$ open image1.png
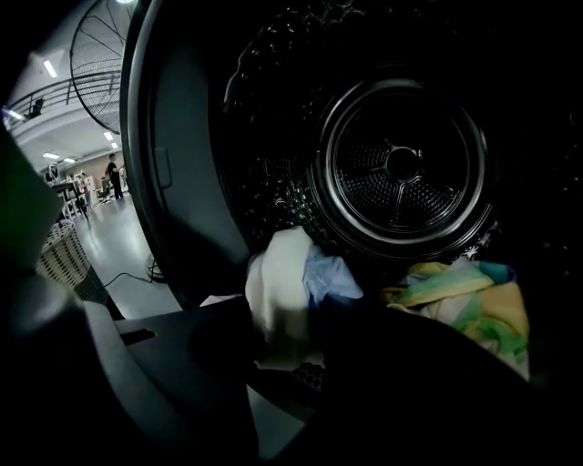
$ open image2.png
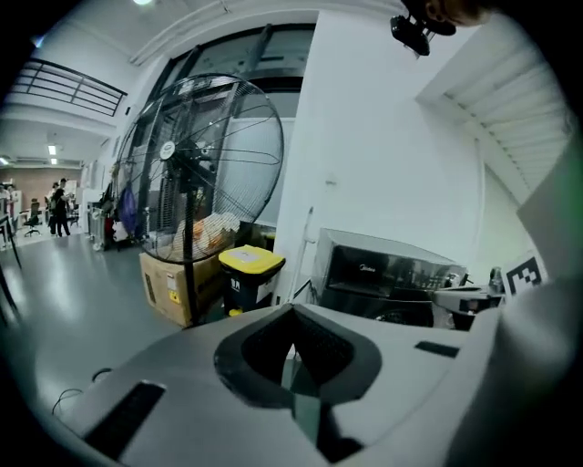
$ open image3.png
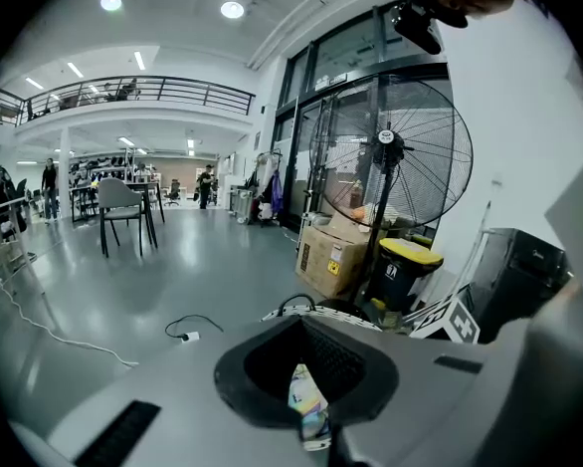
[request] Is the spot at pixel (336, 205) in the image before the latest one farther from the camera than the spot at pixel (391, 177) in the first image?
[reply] Yes
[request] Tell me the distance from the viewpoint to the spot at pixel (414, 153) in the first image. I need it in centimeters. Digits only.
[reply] 28.4
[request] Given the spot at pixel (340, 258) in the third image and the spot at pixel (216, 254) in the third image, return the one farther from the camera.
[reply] spot at pixel (216, 254) in the third image
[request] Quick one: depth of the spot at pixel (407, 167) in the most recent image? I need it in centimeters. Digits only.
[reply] 129.0
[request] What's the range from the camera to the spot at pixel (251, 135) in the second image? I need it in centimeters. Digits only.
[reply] 140.9
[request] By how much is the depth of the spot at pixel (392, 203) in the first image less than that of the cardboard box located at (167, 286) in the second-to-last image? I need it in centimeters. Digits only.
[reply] 36.7
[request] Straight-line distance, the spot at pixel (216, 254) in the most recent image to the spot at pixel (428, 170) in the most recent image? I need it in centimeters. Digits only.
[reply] 241.3
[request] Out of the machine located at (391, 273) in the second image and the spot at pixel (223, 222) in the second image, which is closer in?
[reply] machine located at (391, 273) in the second image
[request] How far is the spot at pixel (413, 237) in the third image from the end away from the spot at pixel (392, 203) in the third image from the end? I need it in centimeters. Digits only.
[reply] 12.6
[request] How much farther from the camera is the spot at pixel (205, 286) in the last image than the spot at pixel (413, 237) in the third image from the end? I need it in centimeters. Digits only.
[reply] 70.7
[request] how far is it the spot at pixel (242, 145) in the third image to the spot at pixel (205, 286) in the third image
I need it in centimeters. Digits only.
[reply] 498.8
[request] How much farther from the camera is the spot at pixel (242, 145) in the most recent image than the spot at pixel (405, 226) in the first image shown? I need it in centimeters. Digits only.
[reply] 420.5
